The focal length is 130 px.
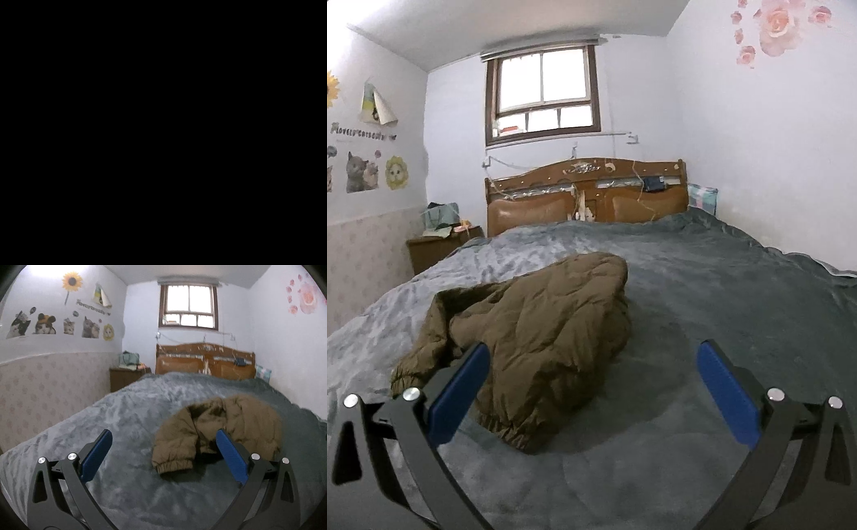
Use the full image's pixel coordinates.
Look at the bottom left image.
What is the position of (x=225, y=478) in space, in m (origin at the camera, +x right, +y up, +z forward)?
(0.181, -0.244, 0.270)

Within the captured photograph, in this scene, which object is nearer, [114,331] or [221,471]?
[221,471]

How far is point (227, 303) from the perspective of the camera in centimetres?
171.3

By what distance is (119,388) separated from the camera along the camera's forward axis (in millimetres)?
2108

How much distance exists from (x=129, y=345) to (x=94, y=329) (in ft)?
3.10

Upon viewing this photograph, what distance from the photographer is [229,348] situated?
6.356 ft

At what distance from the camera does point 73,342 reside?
1.14 metres

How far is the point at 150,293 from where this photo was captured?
6.384ft

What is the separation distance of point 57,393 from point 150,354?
5.773 feet

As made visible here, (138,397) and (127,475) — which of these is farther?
(138,397)

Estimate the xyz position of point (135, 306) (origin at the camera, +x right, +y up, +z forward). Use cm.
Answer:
(-58.1, 186.0, 208.5)

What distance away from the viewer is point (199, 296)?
74.10 inches

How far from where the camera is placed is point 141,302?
6.695 feet

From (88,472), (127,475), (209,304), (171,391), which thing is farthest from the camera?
(209,304)

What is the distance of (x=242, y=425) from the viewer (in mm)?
296

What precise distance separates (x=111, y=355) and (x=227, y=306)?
245.6 centimetres

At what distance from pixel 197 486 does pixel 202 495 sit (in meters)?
0.03

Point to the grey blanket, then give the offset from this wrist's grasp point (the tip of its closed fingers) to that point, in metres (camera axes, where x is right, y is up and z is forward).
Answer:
(127,420), offset (-0.179, -0.088, 0.459)
